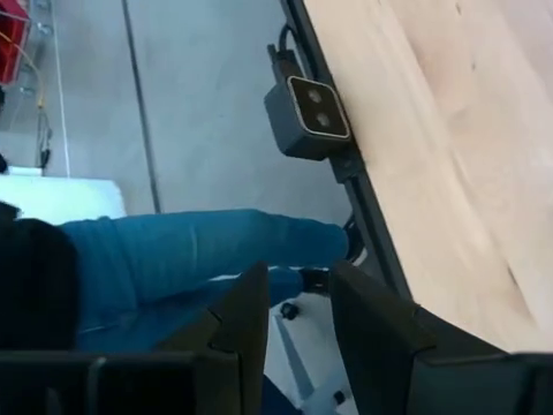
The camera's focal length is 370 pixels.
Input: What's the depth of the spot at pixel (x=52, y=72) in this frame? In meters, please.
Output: The depth is 3.56 m.
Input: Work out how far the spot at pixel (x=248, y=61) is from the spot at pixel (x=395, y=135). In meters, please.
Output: Around 1.34 m, point to point.
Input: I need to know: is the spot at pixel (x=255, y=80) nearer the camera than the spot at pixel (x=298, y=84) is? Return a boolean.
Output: false
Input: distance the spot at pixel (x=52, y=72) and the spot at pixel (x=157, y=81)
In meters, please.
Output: Straight line: 2.30 m.
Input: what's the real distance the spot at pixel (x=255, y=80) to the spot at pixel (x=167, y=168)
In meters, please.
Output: The distance is about 0.72 m.
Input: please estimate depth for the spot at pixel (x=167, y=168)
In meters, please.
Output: Around 1.88 m.
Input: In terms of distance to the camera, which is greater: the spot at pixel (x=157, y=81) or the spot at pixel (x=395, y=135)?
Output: The spot at pixel (x=157, y=81) is the farther one.
